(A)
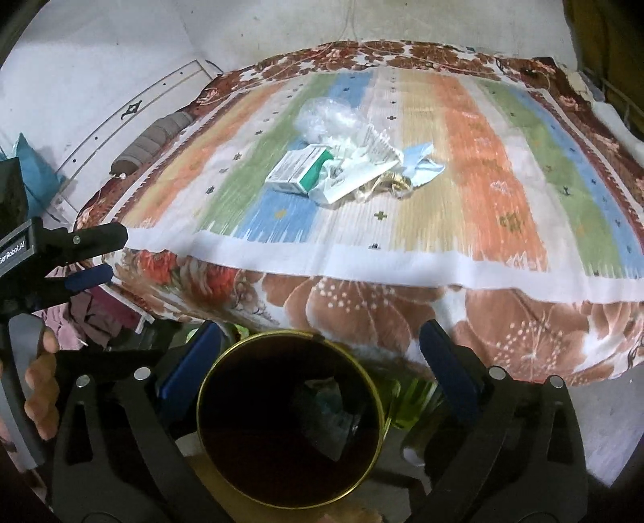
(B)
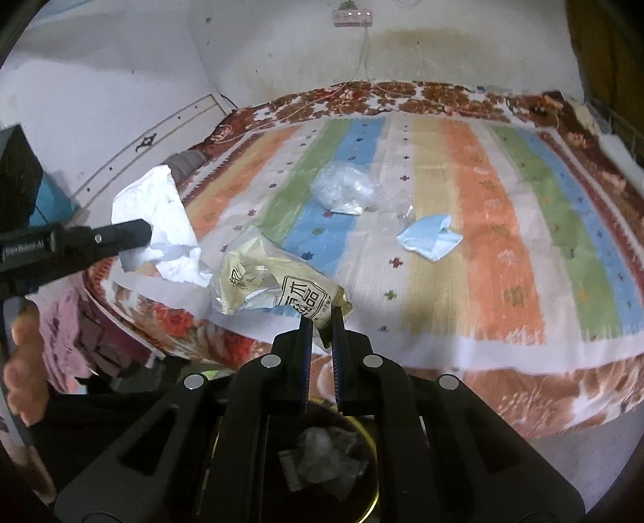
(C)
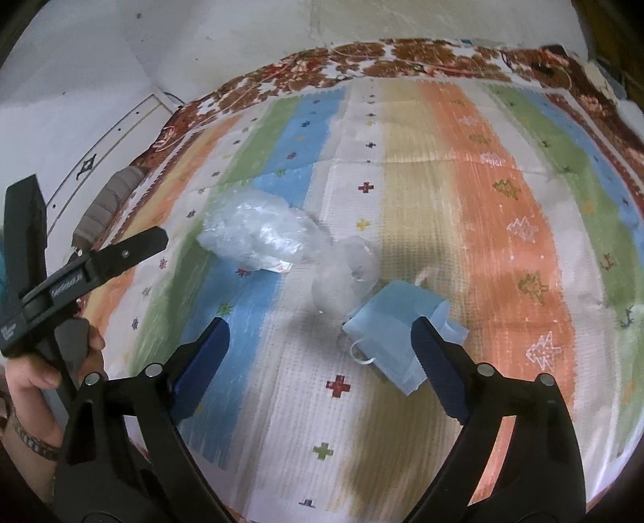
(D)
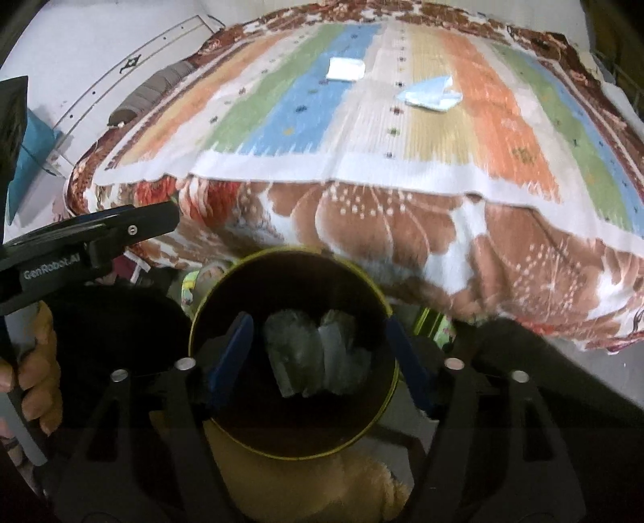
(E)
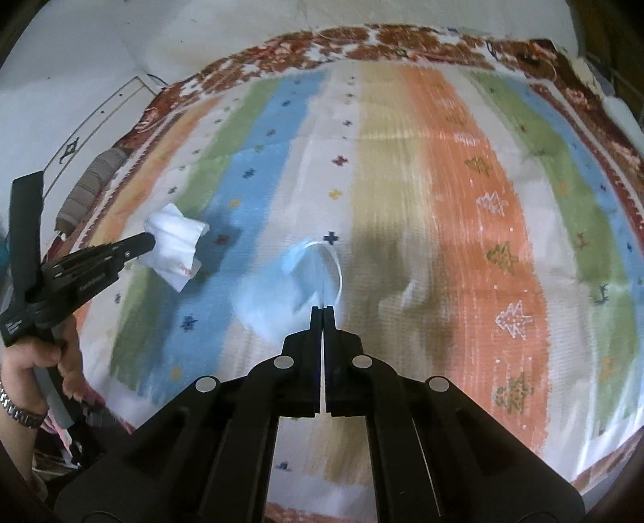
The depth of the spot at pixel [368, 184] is 28.1 cm.
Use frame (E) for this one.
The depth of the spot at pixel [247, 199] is 32.2 cm.
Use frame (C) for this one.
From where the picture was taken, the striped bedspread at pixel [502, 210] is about 22.6 cm away.
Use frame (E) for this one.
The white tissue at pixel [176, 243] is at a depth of 21.3 cm.
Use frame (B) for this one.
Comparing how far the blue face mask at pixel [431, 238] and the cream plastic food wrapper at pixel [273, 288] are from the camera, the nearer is the cream plastic food wrapper.
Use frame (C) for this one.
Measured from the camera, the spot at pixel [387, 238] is 25.4 cm away.
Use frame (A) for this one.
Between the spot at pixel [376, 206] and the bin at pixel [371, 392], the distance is 23.0 cm.
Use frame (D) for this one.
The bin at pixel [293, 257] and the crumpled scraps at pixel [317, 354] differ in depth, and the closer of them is the bin.
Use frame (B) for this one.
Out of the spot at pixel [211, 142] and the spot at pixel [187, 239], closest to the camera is the spot at pixel [187, 239].
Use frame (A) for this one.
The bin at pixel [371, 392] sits 23.8 cm from the camera.
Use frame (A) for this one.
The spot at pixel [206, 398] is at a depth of 27.4 cm.
